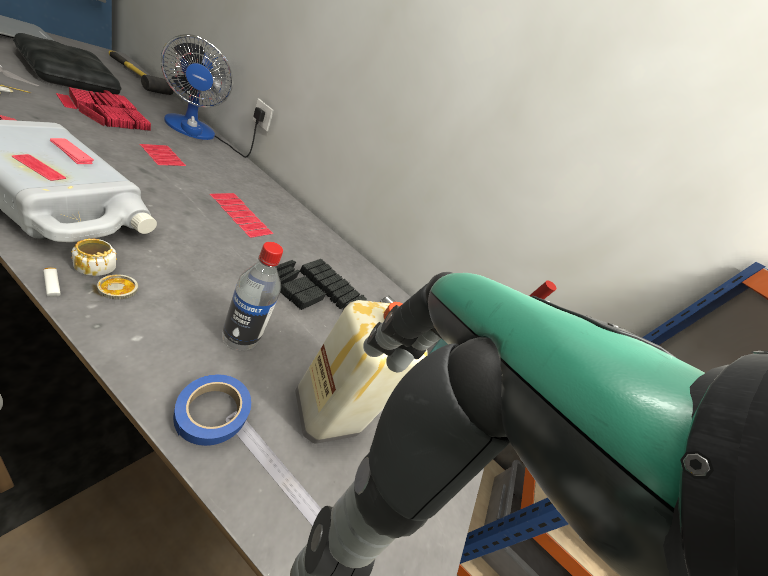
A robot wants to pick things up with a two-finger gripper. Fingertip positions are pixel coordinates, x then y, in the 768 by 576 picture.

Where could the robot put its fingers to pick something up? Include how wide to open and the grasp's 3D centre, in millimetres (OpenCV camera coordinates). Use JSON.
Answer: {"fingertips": [[251, 256], [283, 267]], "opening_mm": 55, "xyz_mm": [-201, -46, 534]}

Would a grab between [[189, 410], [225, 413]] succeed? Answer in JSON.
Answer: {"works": false, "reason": "too_narrow"}

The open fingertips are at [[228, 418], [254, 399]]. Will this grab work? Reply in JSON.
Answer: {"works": false, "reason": "finger_hits_object"}

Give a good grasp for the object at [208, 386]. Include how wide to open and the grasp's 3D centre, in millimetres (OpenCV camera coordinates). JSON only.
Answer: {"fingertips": [[168, 403], [197, 407]], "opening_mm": 42, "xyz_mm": [-328, 193, 503]}

